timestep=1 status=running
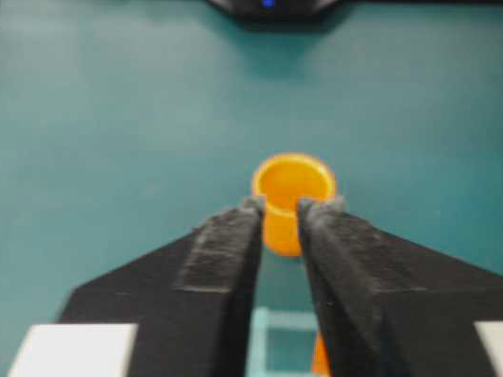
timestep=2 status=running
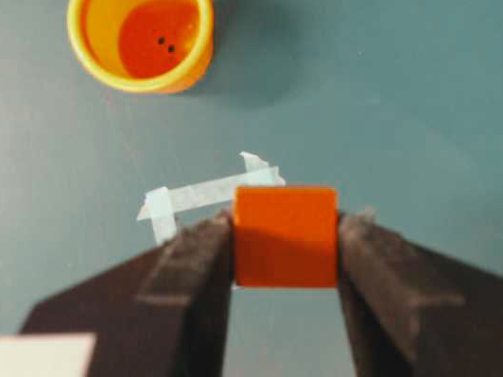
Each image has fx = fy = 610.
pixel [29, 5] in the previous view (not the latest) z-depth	27.9 in
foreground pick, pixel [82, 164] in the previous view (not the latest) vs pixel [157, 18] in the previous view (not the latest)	Pixel [82, 164] in the previous view (not the latest)
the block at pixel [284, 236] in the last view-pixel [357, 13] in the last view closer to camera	The block at pixel [284, 236] in the last view
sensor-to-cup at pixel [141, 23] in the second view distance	9.9 in
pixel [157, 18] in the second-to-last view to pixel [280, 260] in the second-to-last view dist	13.8 in
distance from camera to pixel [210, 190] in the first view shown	21.0 in
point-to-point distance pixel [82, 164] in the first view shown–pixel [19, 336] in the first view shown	6.6 in
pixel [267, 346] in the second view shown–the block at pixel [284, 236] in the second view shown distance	5.6 in
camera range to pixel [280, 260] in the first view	19.1 in
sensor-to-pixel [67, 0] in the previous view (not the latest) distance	28.2 in
